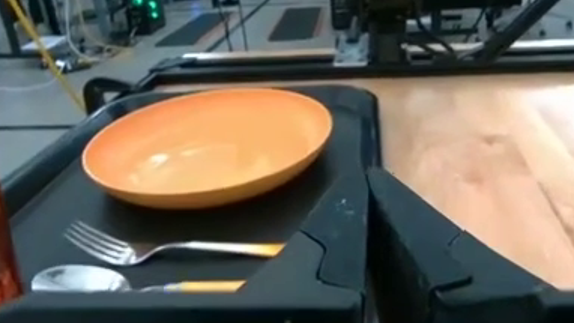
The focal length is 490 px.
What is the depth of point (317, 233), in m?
0.074
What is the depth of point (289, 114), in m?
0.583
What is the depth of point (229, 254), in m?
0.383
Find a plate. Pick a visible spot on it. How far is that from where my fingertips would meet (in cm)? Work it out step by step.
Where the fingertips would meet: pixel (369, 199), depth: about 11.0 cm
Plate: pixel (208, 146), depth: about 56.5 cm
Ahead = object depth - fingertip depth = 56.5 - 11.0 = 45.5 cm
Right of the fingertips: about -14.5 cm
Down from the fingertips: about 1.9 cm
Straight-line distance = sqrt(ahead^2 + right^2 + down^2) = sqrt(45.5^2 + (-14.5)^2 + 1.9^2) = 47.8 cm
